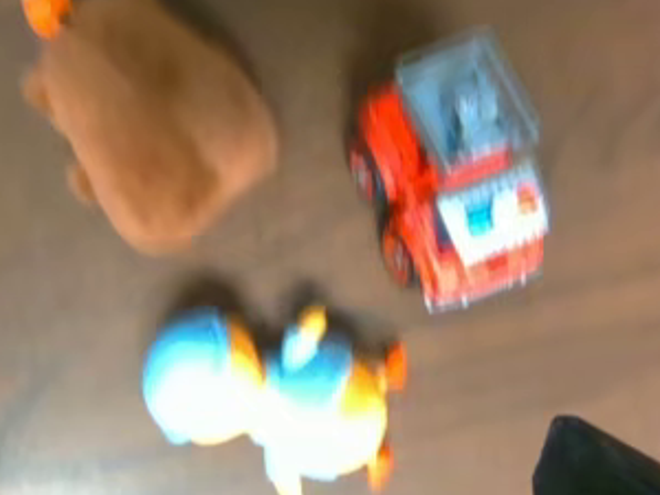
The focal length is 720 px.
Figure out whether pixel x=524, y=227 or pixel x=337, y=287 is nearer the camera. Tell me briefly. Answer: Pixel x=524, y=227, it seems.
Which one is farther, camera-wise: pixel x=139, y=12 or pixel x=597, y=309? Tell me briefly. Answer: Pixel x=597, y=309 is farther.
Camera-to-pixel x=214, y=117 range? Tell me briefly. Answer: It's 272 millimeters away.
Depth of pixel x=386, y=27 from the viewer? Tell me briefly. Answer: Roughly 358 millimeters.
